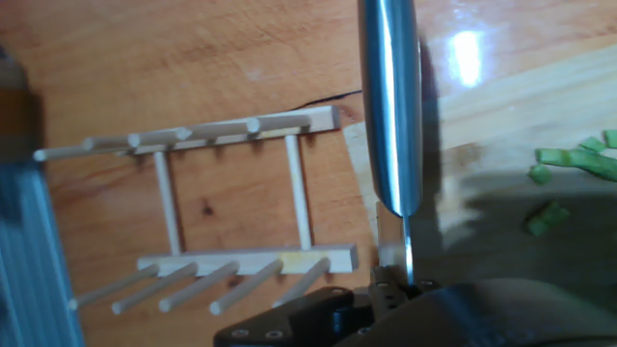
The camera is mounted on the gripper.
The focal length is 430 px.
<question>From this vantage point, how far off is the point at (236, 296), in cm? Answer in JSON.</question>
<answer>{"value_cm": 29.5}</answer>
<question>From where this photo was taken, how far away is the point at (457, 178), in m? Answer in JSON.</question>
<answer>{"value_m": 0.311}</answer>
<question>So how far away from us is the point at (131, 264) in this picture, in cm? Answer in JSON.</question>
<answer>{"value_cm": 44.5}</answer>
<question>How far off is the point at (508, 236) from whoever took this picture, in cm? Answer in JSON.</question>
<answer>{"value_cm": 30.5}</answer>
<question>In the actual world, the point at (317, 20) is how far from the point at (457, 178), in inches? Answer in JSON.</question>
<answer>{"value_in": 6.5}</answer>
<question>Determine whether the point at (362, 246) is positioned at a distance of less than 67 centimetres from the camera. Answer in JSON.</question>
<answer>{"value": true}</answer>
